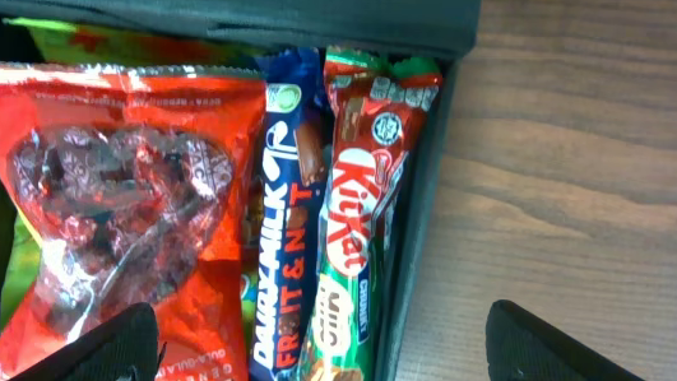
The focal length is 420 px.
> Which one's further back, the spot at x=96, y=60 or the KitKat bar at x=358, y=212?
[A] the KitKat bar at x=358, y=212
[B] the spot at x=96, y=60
[B] the spot at x=96, y=60
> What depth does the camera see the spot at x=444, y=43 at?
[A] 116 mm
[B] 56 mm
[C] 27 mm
[A] 116 mm
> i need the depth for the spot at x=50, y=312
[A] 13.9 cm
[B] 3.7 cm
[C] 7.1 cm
[A] 13.9 cm
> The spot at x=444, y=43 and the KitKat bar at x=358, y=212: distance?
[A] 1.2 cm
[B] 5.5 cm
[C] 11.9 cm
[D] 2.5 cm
[B] 5.5 cm
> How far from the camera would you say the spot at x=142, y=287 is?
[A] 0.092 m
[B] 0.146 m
[B] 0.146 m
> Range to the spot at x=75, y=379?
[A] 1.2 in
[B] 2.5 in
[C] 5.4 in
[B] 2.5 in
